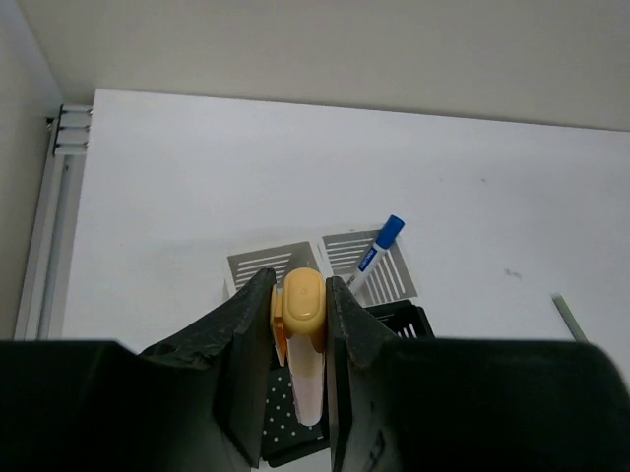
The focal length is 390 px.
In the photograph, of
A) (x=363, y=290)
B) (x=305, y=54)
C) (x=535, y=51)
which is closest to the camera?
(x=363, y=290)

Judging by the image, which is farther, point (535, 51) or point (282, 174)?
point (535, 51)

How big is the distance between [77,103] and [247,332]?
1.896 ft

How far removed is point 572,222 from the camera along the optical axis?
2.051 ft

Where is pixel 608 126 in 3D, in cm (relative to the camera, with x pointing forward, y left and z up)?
(80.1, -61.6, 23.7)

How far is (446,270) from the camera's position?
1.672ft

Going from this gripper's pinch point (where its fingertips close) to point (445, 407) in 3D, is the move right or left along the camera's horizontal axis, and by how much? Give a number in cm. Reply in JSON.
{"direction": "right", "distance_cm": 1.6}

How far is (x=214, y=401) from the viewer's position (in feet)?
0.214

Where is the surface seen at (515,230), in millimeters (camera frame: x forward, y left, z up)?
(582, -303, 14)

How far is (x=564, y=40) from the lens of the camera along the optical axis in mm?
587

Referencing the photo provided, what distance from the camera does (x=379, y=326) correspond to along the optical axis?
0.304 ft

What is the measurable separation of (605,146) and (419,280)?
1.940ft

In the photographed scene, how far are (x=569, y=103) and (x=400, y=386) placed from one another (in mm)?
871

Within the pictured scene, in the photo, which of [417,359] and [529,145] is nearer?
[417,359]

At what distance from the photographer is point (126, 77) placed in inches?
20.27

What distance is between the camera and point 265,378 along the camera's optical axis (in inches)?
4.97

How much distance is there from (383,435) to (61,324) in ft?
1.366

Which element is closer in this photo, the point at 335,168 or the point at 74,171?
the point at 74,171

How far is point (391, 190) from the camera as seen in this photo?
56.0 centimetres

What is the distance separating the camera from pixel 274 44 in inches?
20.16

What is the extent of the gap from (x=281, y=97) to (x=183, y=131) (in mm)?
161

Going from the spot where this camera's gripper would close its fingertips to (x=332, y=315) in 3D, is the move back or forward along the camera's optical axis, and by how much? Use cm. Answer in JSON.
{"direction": "back", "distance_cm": 4.8}

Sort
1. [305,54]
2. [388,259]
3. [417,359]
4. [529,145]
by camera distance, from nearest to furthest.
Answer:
[417,359], [388,259], [305,54], [529,145]

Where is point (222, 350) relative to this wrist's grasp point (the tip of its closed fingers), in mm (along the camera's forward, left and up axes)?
(-76, 12, -5)

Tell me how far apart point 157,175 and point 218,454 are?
453 millimetres

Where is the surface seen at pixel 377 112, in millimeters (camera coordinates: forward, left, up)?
(644, -104, 212)

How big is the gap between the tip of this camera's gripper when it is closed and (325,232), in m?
0.215
